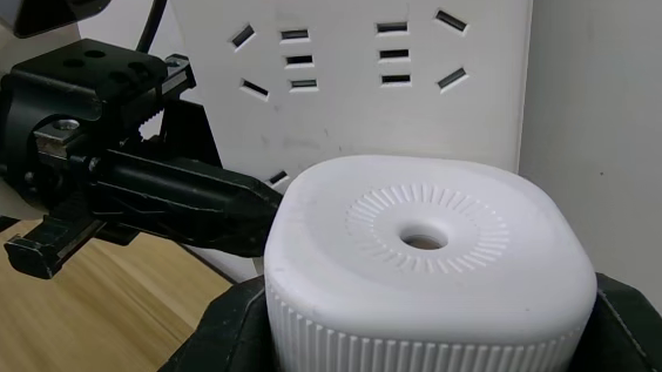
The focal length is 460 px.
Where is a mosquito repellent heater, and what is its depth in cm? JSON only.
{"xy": [426, 295], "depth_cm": 6.8}
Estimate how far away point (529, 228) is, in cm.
8.7
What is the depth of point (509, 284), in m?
0.073
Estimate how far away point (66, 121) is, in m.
0.129
